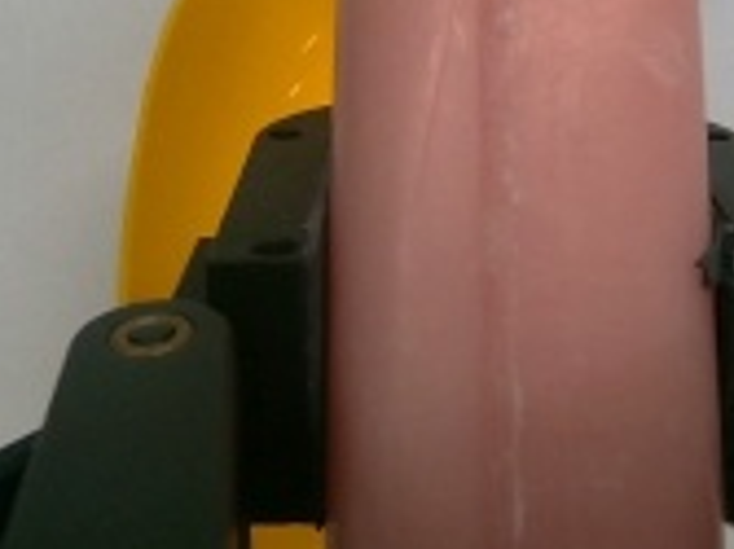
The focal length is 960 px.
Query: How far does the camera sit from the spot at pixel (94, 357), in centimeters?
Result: Roughly 7.6 centimeters from the viewpoint.
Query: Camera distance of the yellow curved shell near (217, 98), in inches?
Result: It's roughly 5.5 inches from the lens.
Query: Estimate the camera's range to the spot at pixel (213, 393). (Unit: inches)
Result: Looks like 2.8 inches.
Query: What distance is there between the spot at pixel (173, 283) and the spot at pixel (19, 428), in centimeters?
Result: My estimate is 6.4 centimeters.
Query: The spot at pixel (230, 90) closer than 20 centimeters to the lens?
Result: Yes
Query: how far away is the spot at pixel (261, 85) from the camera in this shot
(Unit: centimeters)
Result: Depth: 14.7 centimeters.
